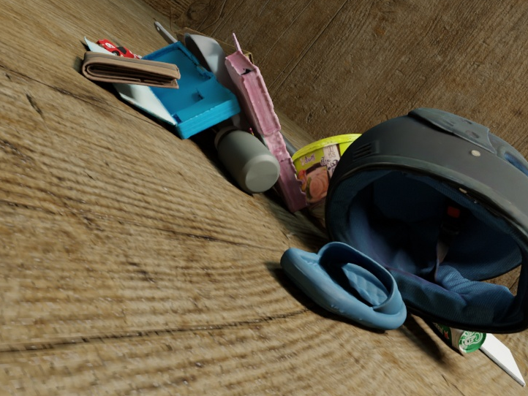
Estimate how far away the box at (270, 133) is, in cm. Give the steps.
Endpoints: (232, 34), (304, 207)
True size ≈ 27.4 cm
Size in the image = √((304 − 232)² + (207 − 34)²) = 187 px
Focal length ≈ 670 px
Distance = focal length × true size / size in the image = 670 × 27.4 / 187 = 98.2 cm
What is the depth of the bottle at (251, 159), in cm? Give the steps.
Endpoints: (221, 129), (271, 187)
True size ≈ 10.1 cm
Size in the image = √((271 − 221)² + (187 − 129)²) = 77 px
Distance = focal length × true size / size in the image = 670 × 10.1 / 77 = 87.9 cm
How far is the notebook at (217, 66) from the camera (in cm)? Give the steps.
Endpoints: (186, 28), (250, 130)
True size ≈ 21.1 cm
Size in the image = √((250 − 186)² + (130 − 28)²) = 120 px
Distance = focal length × true size / size in the image = 670 × 21.1 / 120 = 117.8 cm
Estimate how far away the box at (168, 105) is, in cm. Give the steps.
Endpoints: (143, 56), (214, 126)
True size ≈ 14.1 cm
Size in the image = √((214 − 143)² + (126 − 56)²) = 100 px
Distance = focal length × true size / size in the image = 670 × 14.1 / 100 = 94.5 cm
